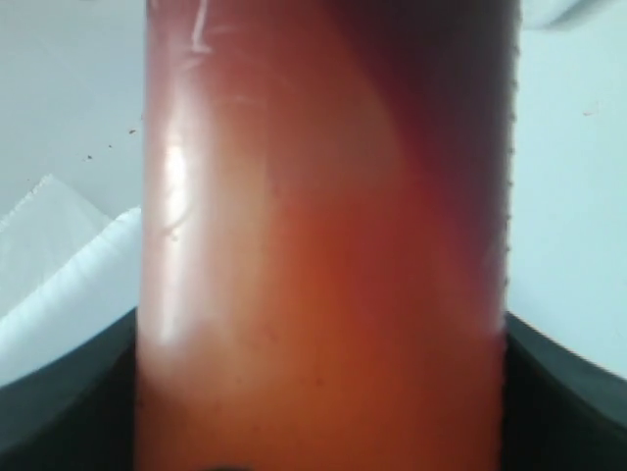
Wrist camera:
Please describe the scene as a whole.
A shiny, reddish-orange cylindrical object fills the centre of the view and is out of focus. Behind it is a pale bluish-white surface with a few small dark specks and a thin white sheet at the left. Dark shapes, probably parts of the gripper, are visible at the lower left and lower right.
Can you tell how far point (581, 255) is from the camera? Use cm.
~28.3 cm
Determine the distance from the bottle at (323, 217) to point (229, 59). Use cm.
~2.7 cm
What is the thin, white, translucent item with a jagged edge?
It appears to be a piece of thin sheet material, such as tissue or plastic, though its exact nature is unclear.
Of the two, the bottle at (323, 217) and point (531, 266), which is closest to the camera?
the bottle at (323, 217)
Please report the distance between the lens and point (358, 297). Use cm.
~7.3 cm
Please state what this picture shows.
The picture shows a close, blurry view of a glossy reddish-orange cylindrical object in front of a pale surface.
